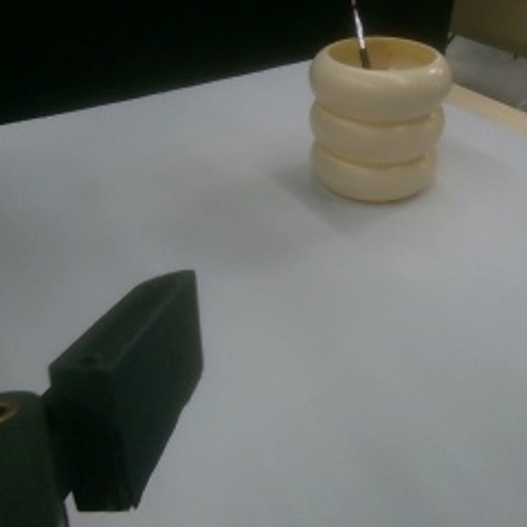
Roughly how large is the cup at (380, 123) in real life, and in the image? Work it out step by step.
True size: about 12.9 cm
Opposite edges: (380, 38), (380, 200)
Size in the image = 200 - 38 = 162 px
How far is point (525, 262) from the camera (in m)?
0.316
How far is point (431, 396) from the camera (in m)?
0.236
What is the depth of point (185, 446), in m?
0.214
